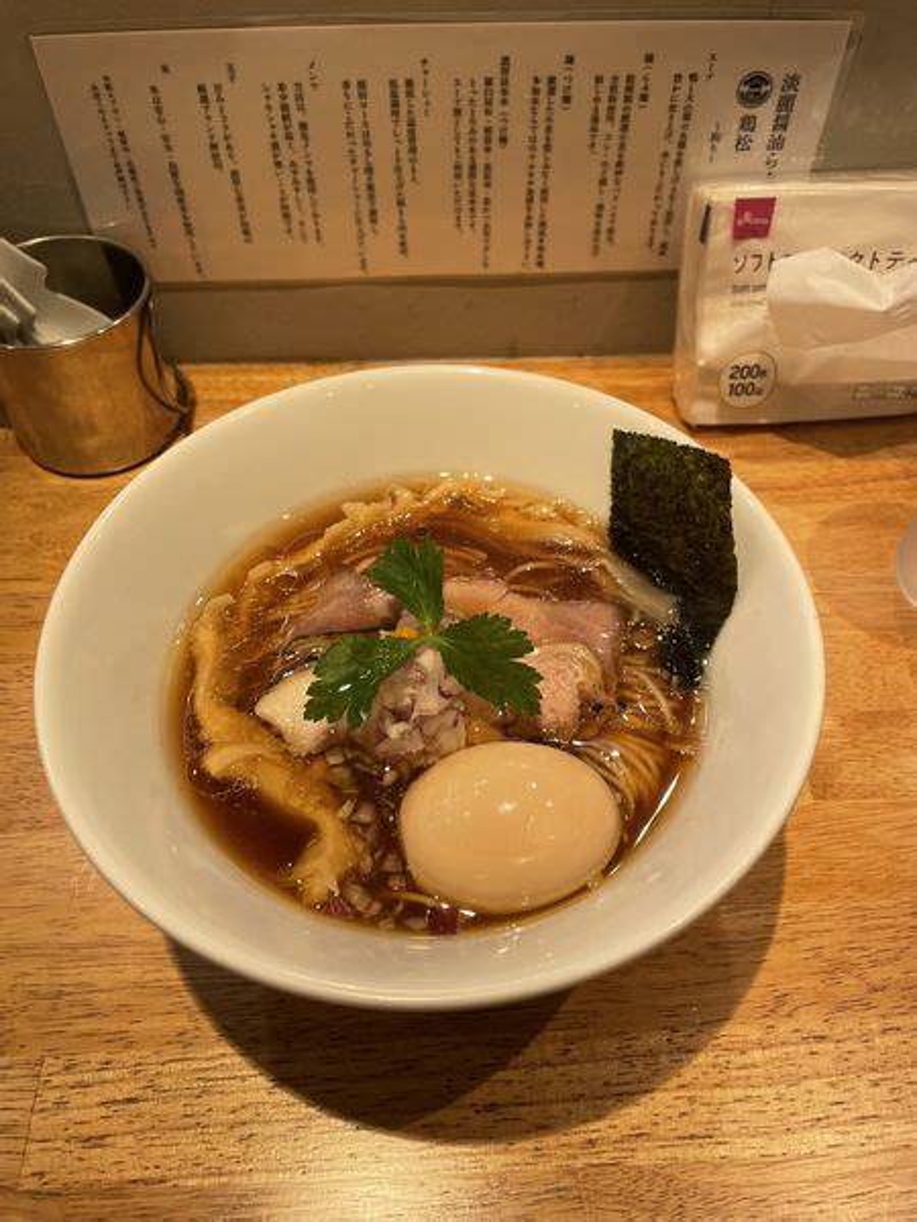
To pick up the soft-boiled egg at x=508, y=827, how wide is it across?
a) 46 mm b) 85 mm c) 157 mm d) 289 mm
a)

To pick up the nori seaweed sheet at x=677, y=536, how wide is it across?
a) 296 mm b) 71 mm c) 145 mm d) 35 mm
d)

To pick up the bowl rim at x=426, y=992, how wide is it across?
a) 185 mm b) 337 mm
a)

distance camera the soft-boiled egg at x=508, y=827
a) 627 mm b) 268 mm c) 410 mm
c)

Estimate how far from the lens the bowl rim at x=426, y=992 is.
a) 352 mm b) 521 mm
a)

